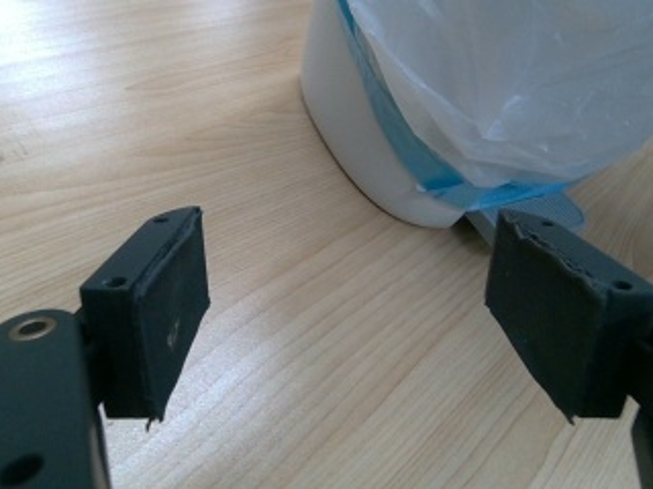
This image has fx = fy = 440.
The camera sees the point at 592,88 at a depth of 158 millimetres.
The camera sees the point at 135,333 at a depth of 73 millimetres.
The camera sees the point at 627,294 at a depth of 72 millimetres.
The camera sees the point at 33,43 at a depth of 275 millimetres.
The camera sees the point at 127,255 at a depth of 82 millimetres.
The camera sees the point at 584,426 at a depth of 211 millimetres.
